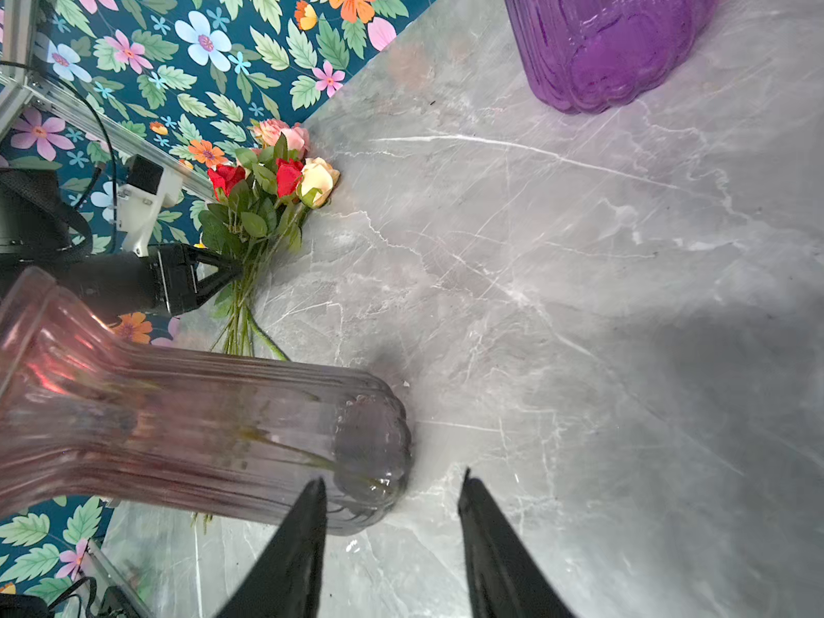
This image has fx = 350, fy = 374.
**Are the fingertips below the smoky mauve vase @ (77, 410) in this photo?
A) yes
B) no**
A)

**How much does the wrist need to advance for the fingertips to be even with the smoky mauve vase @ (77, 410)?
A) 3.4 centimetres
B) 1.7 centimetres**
A)

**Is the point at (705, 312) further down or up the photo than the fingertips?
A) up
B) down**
A)

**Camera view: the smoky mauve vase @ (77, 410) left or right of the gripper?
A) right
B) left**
B)

